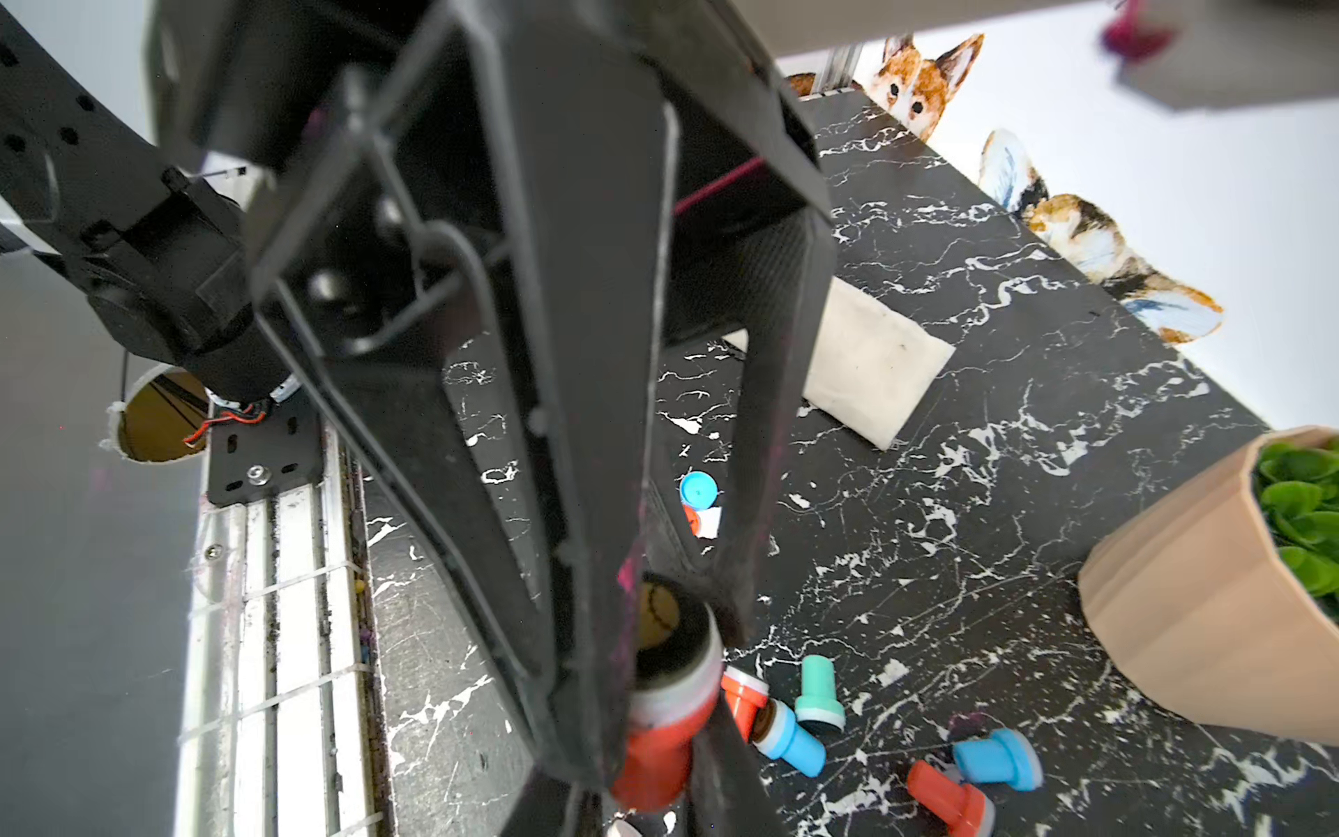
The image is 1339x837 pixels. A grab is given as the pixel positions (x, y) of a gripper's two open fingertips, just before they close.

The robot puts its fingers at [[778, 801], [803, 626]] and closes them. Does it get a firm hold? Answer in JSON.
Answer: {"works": true}

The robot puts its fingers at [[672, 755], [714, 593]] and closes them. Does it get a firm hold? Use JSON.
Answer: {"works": false, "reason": "misses"}

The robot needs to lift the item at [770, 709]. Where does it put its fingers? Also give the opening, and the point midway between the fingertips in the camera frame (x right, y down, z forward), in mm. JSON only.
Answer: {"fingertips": [[777, 671], [805, 802]], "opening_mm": 59, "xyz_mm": [79, 162, 263]}

